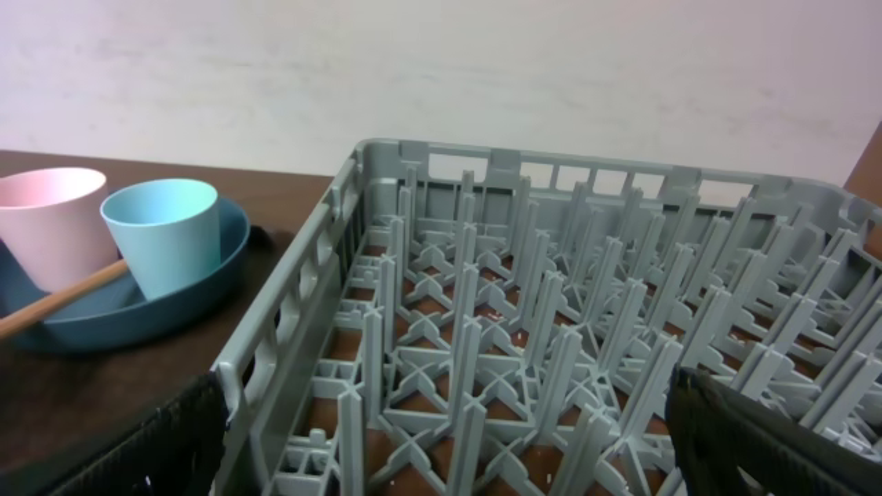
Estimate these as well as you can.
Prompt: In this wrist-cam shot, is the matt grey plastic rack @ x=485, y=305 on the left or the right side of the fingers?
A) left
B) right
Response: B) right

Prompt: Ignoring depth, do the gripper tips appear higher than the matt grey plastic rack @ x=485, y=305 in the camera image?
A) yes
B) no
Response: B) no

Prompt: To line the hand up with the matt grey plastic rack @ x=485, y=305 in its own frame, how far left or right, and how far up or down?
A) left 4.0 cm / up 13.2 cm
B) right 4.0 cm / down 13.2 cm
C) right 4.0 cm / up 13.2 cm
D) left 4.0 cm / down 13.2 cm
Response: B) right 4.0 cm / down 13.2 cm

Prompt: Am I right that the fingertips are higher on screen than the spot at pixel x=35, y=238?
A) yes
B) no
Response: B) no

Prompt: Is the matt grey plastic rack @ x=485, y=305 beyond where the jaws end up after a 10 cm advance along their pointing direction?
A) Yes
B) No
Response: A) Yes

